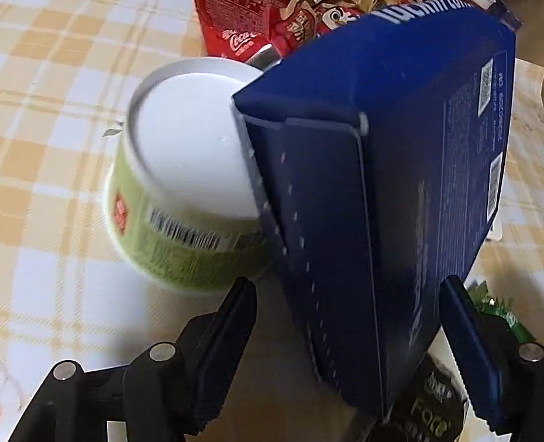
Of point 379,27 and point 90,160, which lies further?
point 90,160

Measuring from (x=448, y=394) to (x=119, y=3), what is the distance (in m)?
0.309

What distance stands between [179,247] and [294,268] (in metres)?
0.046

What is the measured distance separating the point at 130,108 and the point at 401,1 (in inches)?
4.98

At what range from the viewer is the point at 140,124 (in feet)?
0.381

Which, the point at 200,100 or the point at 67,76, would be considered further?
the point at 67,76

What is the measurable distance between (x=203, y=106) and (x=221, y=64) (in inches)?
0.91

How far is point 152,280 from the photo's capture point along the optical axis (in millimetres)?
140

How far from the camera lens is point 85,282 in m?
0.128

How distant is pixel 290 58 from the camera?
0.256 ft

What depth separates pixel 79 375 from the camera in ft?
0.232

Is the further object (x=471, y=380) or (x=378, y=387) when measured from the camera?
(x=378, y=387)

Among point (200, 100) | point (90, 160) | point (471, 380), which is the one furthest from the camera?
point (90, 160)

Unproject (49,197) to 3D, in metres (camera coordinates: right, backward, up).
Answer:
(-0.098, -0.135, 0.007)

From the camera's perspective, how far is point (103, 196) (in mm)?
147

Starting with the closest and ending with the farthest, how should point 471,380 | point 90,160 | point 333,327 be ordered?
point 471,380
point 333,327
point 90,160

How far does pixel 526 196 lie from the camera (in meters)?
0.311

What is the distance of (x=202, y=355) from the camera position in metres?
0.076

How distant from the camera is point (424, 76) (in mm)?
72

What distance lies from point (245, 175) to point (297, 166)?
48 mm

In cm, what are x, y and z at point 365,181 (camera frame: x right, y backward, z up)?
(1.7, -6.3, 0.7)

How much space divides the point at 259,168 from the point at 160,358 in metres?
0.049

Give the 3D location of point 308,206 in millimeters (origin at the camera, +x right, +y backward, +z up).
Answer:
(8, -76, 3)
